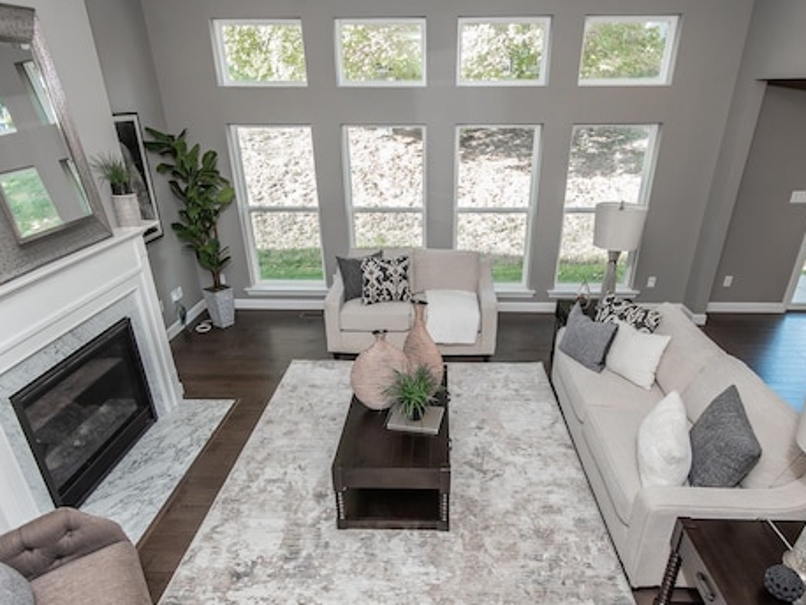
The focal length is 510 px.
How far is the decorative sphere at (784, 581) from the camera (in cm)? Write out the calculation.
Endpoints: (763, 583), (804, 583)
Actual span ≈ 13.8 cm
Span in pixels = 804 − 763 = 41 px
Distance = focal length × actual span / span in pixels = 510 × 13.8 / 41 = 171.7 cm
